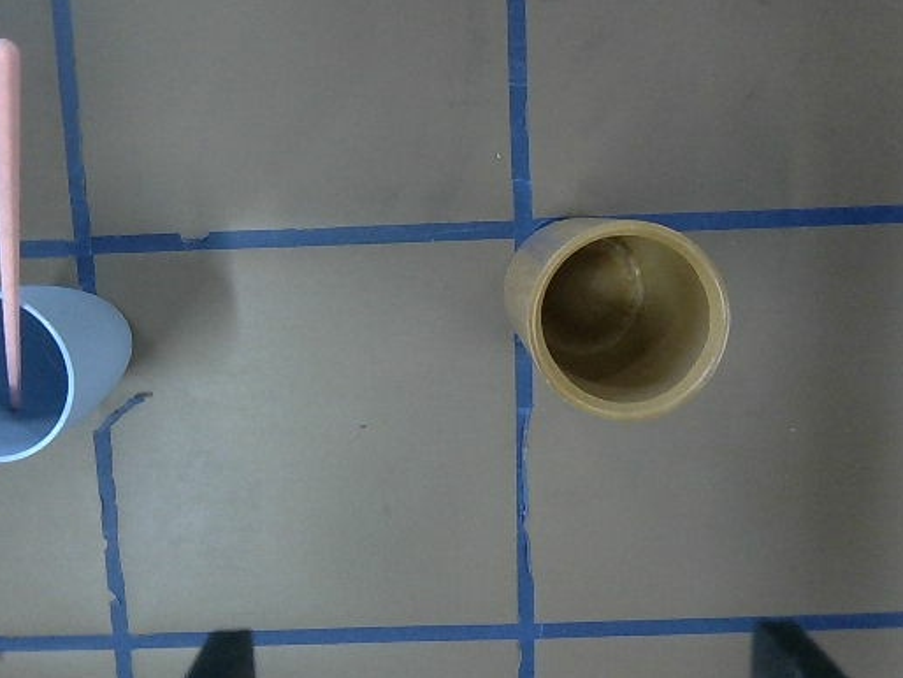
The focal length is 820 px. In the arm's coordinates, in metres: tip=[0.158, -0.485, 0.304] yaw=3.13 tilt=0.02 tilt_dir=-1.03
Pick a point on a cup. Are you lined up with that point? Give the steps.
Cup: pixel (76, 338)
Going straight down, the gripper lands at: (465, 397)
Error right in the picture ≈ -0.180 m
Error up in the picture ≈ 0.045 m
Picture right, in the arm's axes = (cos(yaw), sin(yaw)) = (cos(3.13), sin(3.13)) = (-1.000, 0.012)
Picture up, in the arm's axes = (-sin(yaw), cos(yaw)) = (-0.012, -1.000)
Move = error right × picture right + error up × picture up = -0.180 × (-1.000, 0.012) + 0.045 × (-0.012, -1.000) = (0.179, -0.047) m
Target = tip + move = (0.158, -0.485) + (0.179, -0.047) = (0.337, -0.532) m
Distance to move = √(0.179² + (-0.047)²) = 0.185 m
Lined up (within 0.02 m)? 0.185 ≥ 0.02, so no
